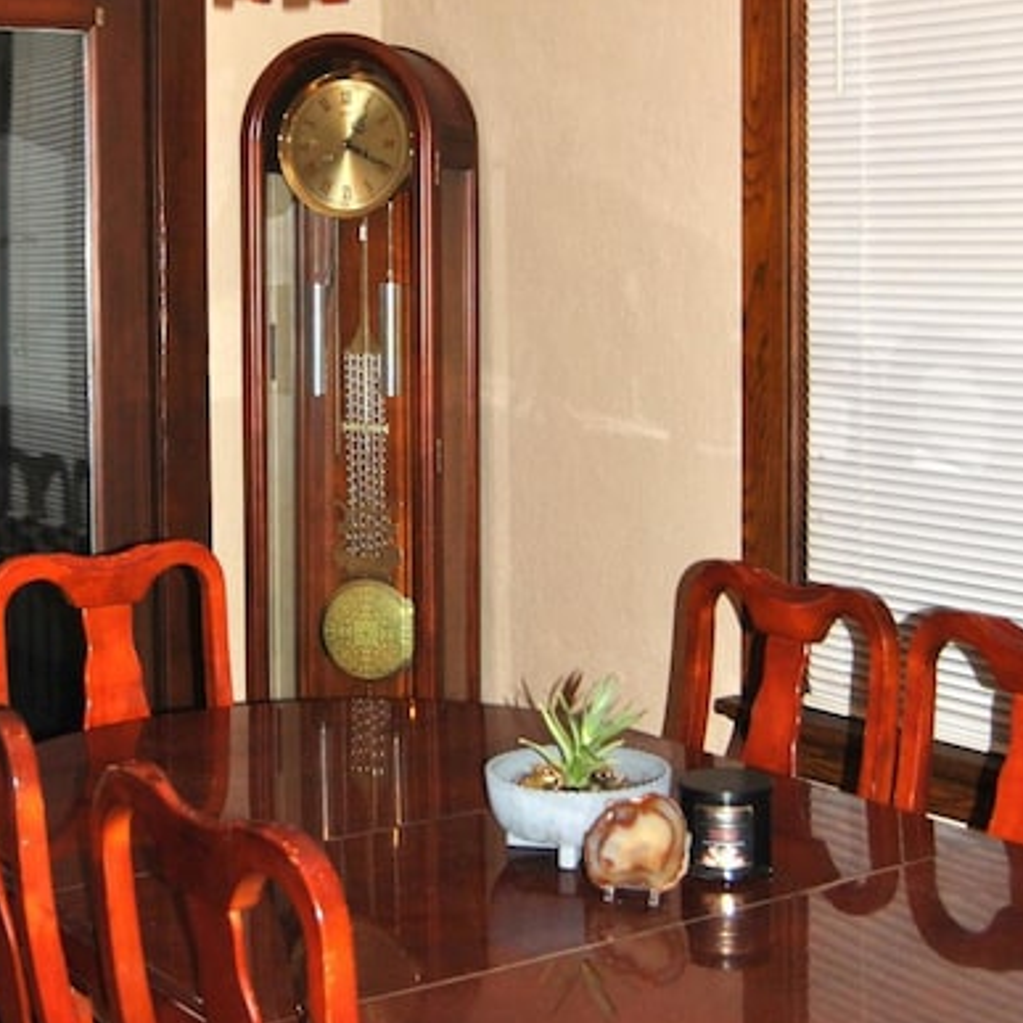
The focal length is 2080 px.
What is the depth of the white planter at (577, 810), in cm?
234.9
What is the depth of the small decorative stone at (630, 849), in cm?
220.3
